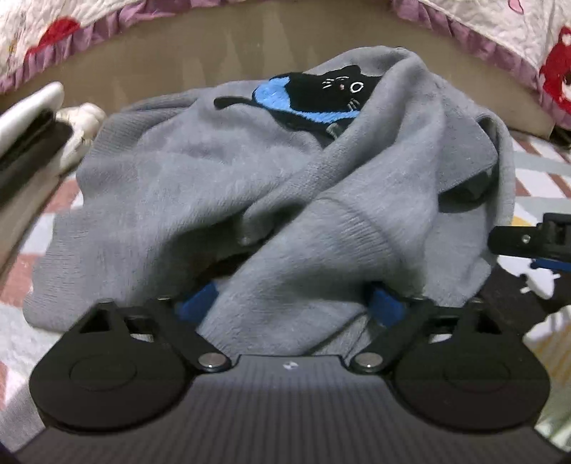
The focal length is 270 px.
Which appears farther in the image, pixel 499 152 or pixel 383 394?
pixel 499 152

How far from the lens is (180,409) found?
4.4 centimetres

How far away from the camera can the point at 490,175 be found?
192mm

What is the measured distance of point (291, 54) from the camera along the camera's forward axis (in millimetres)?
373

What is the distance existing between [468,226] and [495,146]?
0.275 feet

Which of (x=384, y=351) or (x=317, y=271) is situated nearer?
(x=384, y=351)

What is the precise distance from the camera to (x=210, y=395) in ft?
0.162

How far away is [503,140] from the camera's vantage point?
0.592 ft

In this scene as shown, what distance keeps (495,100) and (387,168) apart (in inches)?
20.67

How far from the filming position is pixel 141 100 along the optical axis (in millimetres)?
410

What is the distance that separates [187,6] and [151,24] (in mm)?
74

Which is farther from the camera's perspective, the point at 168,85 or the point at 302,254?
the point at 168,85

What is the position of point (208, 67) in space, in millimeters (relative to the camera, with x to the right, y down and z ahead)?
(-136, -262, 383)

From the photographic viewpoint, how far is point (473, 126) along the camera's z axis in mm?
190

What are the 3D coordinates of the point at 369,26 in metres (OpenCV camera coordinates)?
(0.131, -0.317, 0.330)

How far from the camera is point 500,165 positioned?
0.179 metres

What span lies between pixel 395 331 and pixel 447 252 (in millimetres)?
144
